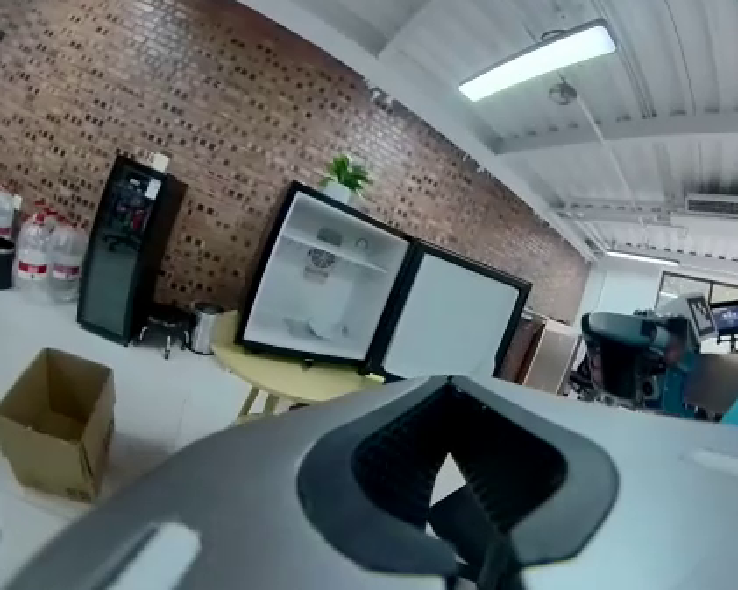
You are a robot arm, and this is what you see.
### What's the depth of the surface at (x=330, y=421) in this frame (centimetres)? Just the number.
7.9

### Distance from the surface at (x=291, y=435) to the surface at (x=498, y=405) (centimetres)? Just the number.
6.3

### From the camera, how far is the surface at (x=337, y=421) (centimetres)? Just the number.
7.9

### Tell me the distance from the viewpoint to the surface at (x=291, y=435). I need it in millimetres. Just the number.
73

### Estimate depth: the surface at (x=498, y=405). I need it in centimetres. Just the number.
7.9

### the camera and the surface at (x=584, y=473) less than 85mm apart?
yes

